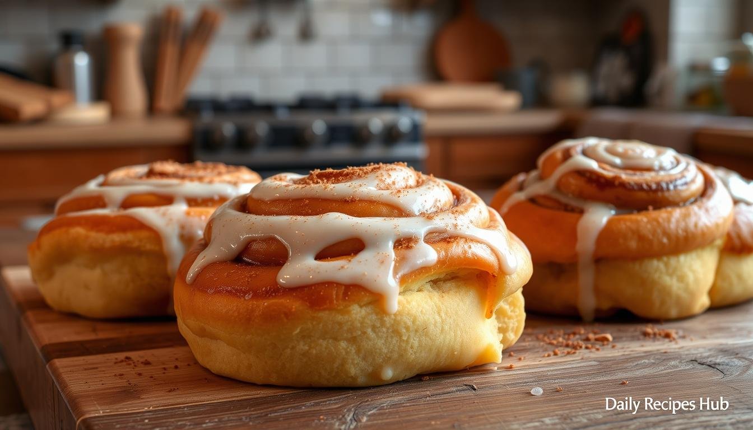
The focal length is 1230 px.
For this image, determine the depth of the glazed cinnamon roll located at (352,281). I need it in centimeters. ~33.2 cm
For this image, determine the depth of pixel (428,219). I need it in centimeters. ~34.8 cm
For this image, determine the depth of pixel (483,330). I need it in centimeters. ~35.5 cm
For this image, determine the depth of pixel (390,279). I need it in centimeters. ~33.4 cm
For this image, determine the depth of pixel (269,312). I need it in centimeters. ~33.3 cm
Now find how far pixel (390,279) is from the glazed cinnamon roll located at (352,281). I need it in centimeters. ~1.0 cm
